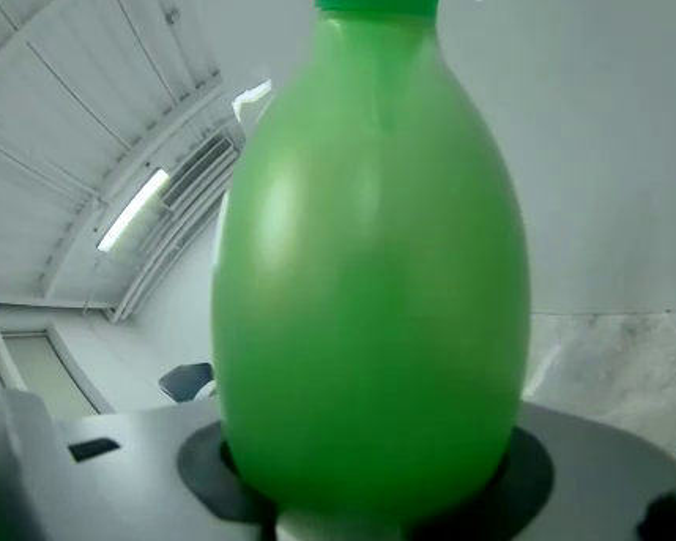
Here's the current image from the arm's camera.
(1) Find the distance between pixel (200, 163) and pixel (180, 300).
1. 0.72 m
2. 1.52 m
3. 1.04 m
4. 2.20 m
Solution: 4.
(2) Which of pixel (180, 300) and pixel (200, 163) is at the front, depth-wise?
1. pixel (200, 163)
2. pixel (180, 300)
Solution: 1.
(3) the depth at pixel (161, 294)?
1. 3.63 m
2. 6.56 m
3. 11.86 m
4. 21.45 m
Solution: 1.
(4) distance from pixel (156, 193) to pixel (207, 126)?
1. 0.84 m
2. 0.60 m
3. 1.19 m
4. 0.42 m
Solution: 3.
